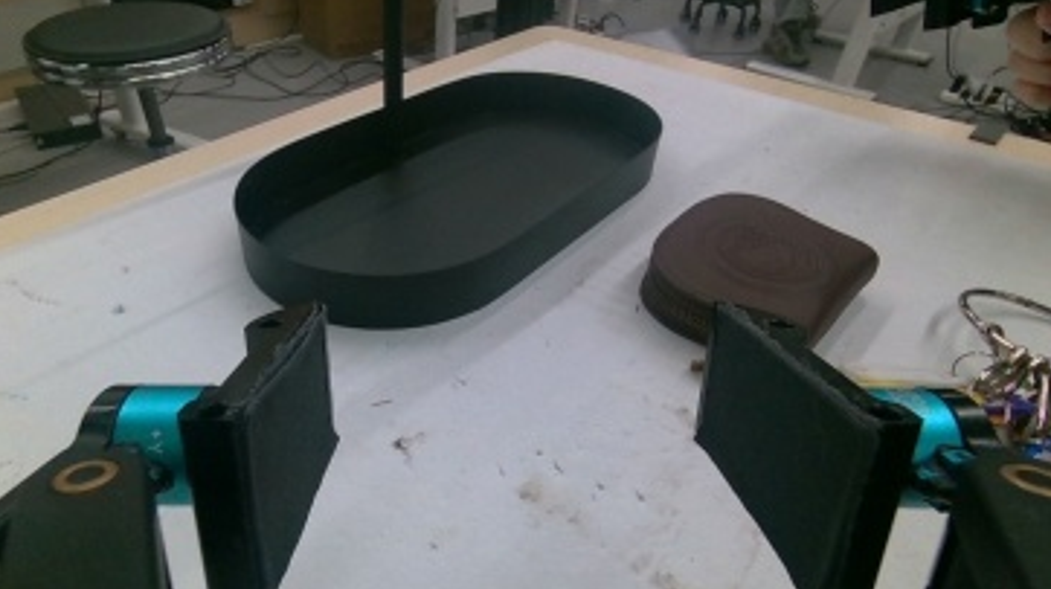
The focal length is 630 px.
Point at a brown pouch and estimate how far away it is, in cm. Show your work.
Location: (744, 253)
Endpoints: (659, 235), (835, 318)
Span in the image = √((835 − 659)² + (318 − 235)²) = 195 px
Physical span ≈ 8.4 cm
Depth = focal length × physical span ÷ span in the image = 630 × 8.4 ÷ 195 = 27.1 cm
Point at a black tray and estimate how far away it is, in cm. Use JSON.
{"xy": [413, 207], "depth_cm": 36.6}
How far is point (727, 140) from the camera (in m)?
0.468
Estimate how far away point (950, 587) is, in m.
0.069
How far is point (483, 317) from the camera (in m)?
0.292
